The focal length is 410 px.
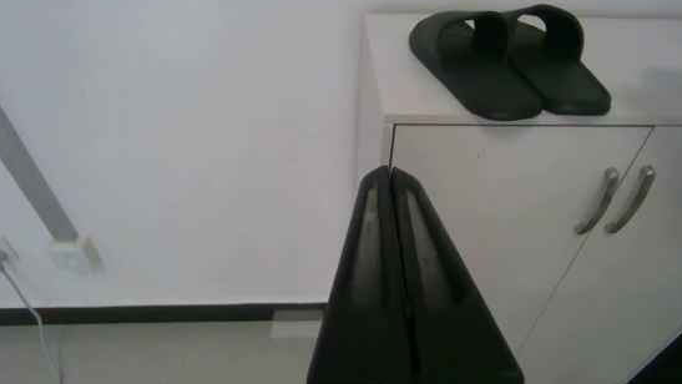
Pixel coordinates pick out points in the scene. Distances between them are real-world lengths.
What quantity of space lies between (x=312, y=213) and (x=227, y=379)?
35.1cm

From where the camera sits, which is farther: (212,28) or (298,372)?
(298,372)

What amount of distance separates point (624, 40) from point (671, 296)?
0.927 ft

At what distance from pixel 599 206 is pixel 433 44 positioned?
18.9cm

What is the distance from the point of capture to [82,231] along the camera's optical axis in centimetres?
62.5

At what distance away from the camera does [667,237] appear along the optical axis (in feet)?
1.212

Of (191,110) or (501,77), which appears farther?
(191,110)

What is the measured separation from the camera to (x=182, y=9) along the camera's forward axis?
43.1 cm

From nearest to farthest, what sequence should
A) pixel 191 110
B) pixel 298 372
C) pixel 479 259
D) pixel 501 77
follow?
pixel 501 77
pixel 479 259
pixel 191 110
pixel 298 372

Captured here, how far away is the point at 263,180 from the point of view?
57.4 cm

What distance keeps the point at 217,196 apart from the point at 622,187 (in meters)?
0.489

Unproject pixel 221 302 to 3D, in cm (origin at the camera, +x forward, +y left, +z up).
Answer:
(75.3, 22.1, -20.3)

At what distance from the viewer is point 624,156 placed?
30.3 cm

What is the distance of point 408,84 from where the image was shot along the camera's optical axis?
29.5 centimetres

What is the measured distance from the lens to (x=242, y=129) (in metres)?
0.523

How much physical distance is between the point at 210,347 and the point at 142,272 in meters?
0.187

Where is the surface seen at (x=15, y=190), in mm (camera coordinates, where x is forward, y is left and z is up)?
(568, 446, 2)

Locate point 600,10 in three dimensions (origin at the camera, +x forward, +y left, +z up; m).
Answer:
(0.452, -0.296, 0.207)

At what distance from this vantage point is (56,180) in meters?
0.562

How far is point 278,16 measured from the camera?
441 millimetres

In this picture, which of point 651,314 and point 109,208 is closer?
point 651,314

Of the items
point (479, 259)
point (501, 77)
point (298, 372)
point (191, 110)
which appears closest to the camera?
point (501, 77)
